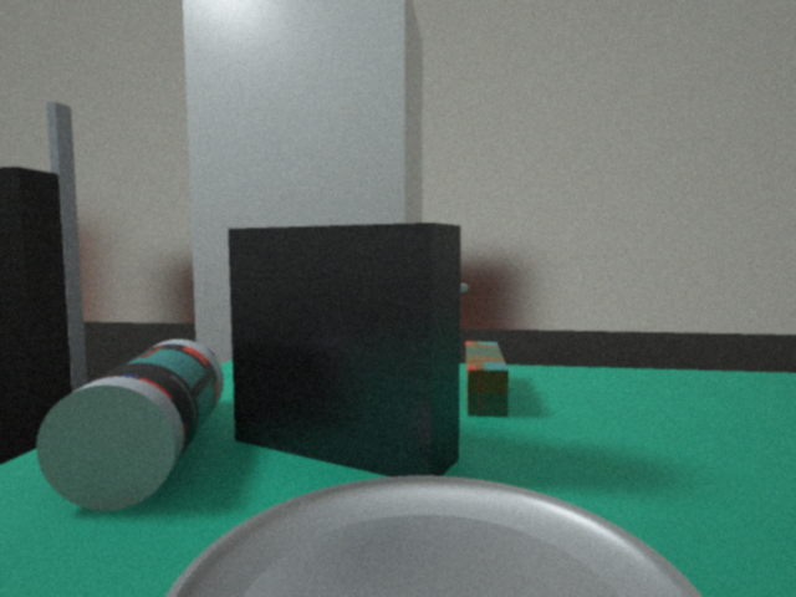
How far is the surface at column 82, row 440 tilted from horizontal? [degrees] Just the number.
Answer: 90
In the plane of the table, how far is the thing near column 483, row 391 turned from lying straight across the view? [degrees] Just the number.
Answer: 83
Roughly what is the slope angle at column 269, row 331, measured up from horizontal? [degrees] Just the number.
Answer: 90
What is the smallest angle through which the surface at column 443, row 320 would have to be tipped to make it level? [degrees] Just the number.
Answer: 90
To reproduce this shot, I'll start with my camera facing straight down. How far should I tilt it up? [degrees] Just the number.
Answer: 85
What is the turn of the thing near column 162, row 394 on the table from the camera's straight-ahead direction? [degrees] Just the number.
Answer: 8
